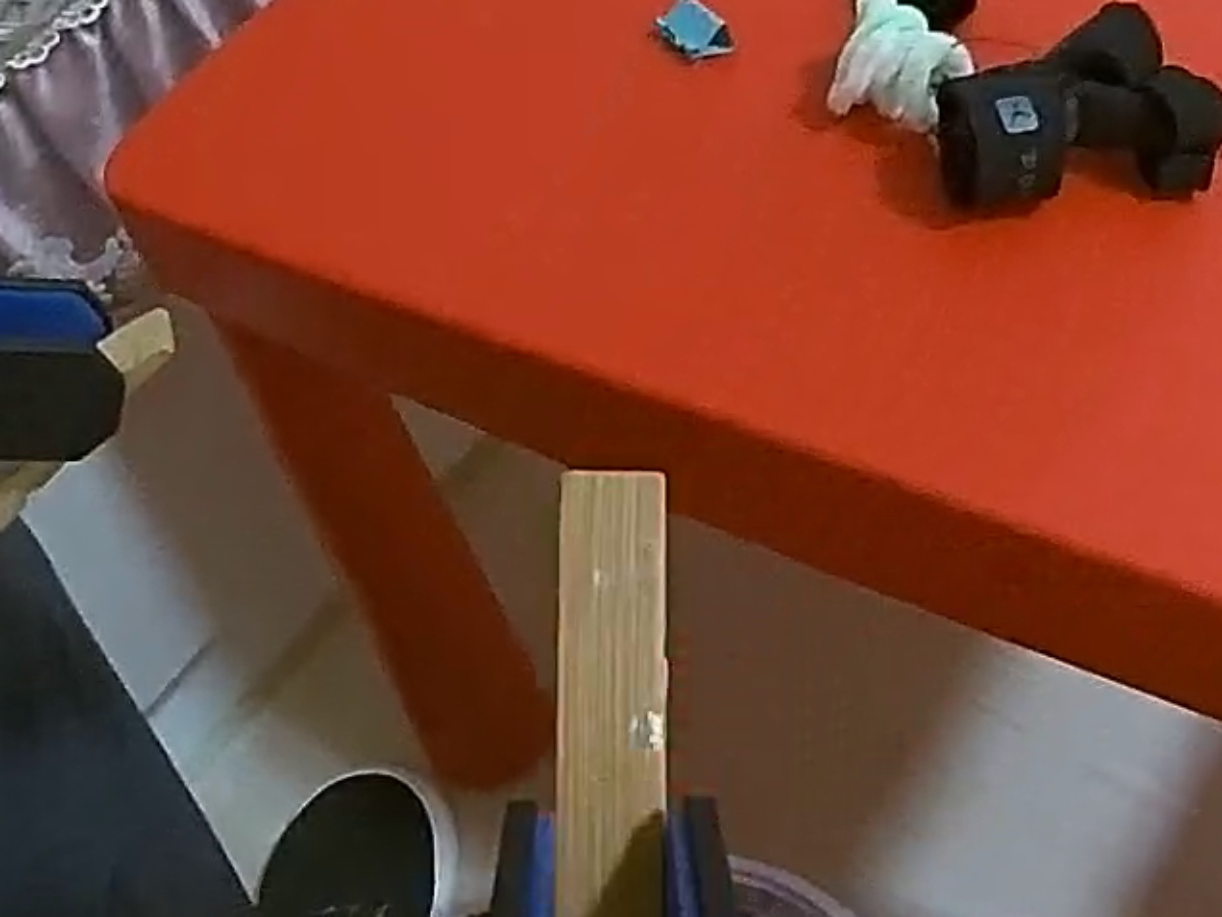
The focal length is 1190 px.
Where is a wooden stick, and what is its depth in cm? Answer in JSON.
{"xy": [610, 729], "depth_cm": 12.8}
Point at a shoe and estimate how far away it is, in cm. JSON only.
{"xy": [360, 844], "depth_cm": 70.1}
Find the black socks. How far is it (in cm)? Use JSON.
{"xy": [1080, 104], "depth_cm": 26.9}
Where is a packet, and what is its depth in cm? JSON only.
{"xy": [690, 27], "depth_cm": 35.1}
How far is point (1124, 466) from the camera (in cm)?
24.1
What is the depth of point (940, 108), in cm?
28.2
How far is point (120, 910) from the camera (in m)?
0.373
